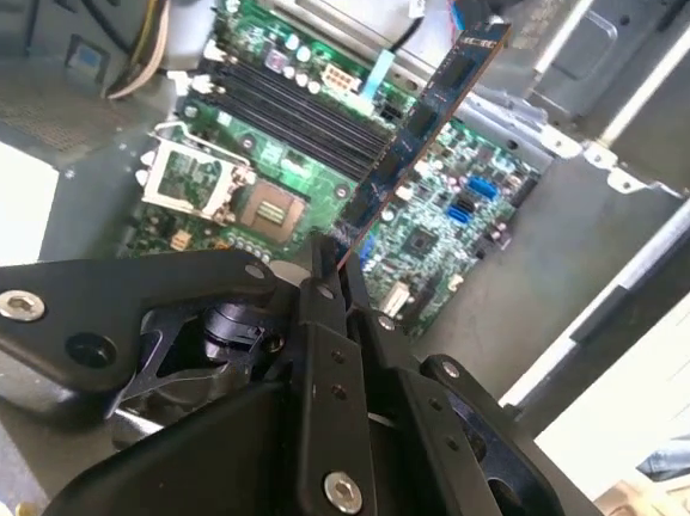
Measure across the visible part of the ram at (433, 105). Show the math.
True span ≈ 7.6 cm
Opposite edges: (339, 238), (491, 26)
Span in the image = √((491 - 339)² + (238 - 26)²) = 261 px
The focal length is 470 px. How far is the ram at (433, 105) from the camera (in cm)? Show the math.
Distance = focal length · true span / span in the image = 470 · 7.6 / 261 = 13.7 cm
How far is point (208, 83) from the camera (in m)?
0.303
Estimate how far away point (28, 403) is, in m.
0.066
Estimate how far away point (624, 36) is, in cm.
30.1
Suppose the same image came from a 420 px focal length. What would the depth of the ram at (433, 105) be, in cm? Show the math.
Distance = focal length · true span / span in the image = 420 · 7.6 / 261 = 12.2 cm
